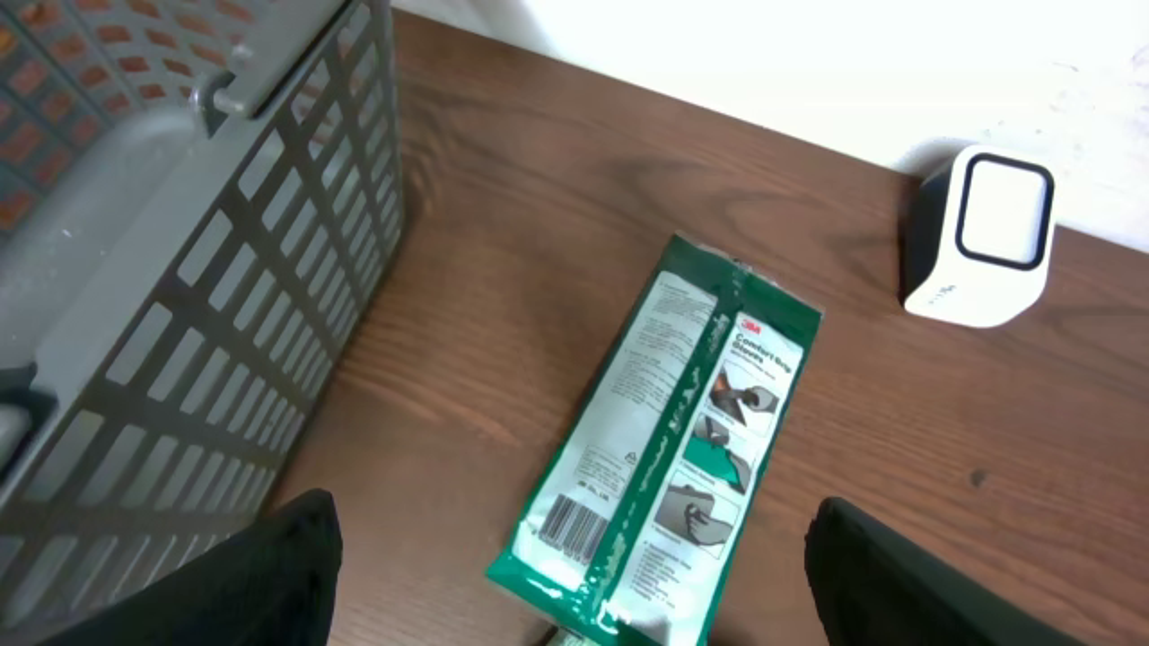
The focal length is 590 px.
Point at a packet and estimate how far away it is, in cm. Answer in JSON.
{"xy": [613, 558], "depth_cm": 36.3}
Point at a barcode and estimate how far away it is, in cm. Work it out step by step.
Pixel: (571, 530)
Edge pixels: (548, 517), (598, 542)
Size in the image = sqrt((598 - 548)^2 + (542 - 517)^2) = 56 px
Physical size ≈ 3.5 cm
Distance from the camera = focal length * physical size / size in the image = 590 * 3.5 / 56 = 36.9 cm
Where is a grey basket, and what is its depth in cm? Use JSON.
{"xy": [185, 349], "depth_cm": 20.5}
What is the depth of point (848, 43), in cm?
44.1
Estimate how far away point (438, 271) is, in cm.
45.5
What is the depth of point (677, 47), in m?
0.487
